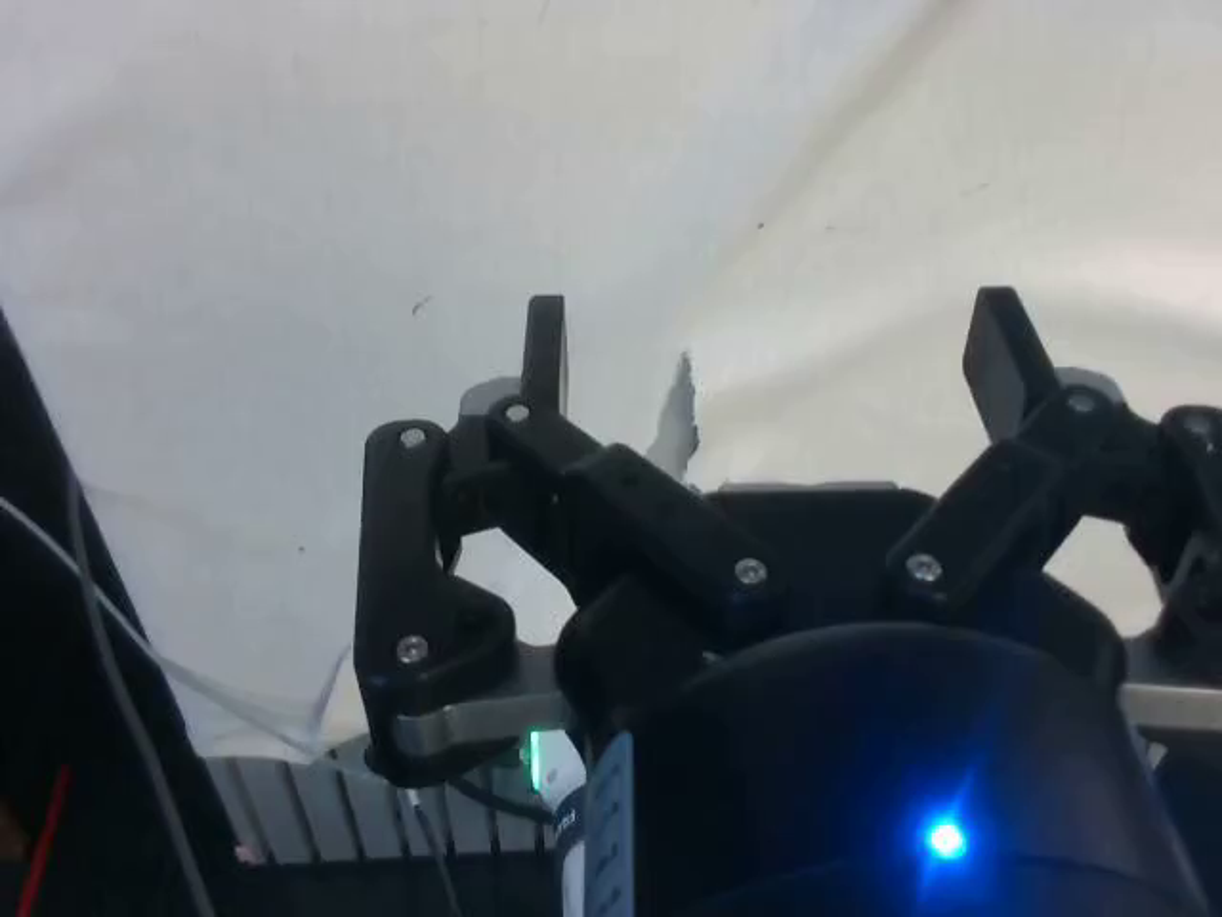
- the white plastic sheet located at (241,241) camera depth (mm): 605
